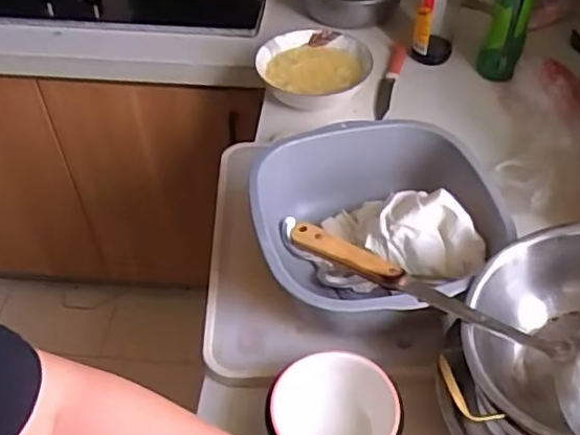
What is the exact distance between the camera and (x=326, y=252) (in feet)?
2.067

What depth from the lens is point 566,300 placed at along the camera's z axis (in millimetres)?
621

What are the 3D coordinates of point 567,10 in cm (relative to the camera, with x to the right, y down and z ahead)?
(49.0, -36.4, 111.1)

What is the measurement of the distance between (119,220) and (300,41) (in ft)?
2.057

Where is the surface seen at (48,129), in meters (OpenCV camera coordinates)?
(-0.462, -0.170, 1.233)

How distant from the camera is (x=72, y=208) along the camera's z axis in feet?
4.595

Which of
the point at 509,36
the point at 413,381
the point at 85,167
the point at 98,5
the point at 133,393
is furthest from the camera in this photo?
the point at 85,167

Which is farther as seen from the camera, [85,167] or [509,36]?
[85,167]

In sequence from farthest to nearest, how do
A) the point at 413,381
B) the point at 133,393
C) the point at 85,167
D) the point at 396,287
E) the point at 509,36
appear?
the point at 85,167, the point at 509,36, the point at 413,381, the point at 396,287, the point at 133,393

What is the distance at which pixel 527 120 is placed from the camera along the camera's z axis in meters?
0.939

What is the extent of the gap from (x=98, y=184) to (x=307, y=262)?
74.5 cm

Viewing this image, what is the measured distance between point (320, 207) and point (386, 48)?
435 mm

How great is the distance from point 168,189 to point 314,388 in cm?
83.2

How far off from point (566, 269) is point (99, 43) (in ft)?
2.749

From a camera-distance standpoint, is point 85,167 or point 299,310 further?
point 85,167

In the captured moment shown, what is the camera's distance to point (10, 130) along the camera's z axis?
1.242 meters

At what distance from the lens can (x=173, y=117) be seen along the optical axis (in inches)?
46.38

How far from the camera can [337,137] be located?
75.4 cm

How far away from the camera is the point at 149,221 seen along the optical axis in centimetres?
141.9

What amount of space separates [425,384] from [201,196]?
0.793 metres

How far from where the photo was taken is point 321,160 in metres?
0.764

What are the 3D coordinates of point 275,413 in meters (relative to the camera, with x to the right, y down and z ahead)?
(-0.013, 0.185, 0.601)
